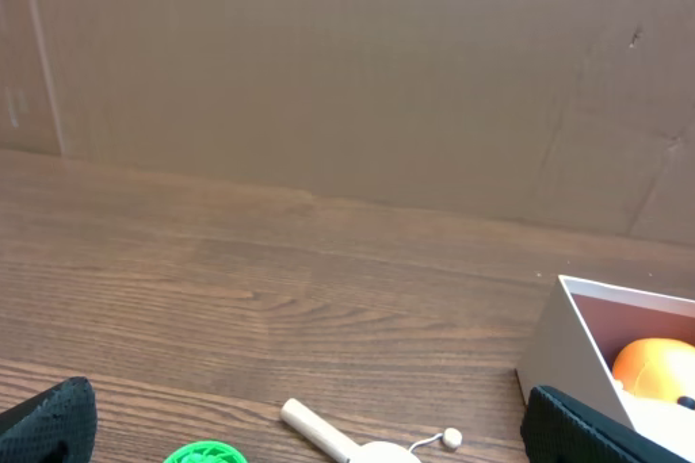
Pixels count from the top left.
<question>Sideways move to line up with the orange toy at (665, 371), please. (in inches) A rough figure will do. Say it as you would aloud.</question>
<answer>Nine inches to the right</answer>
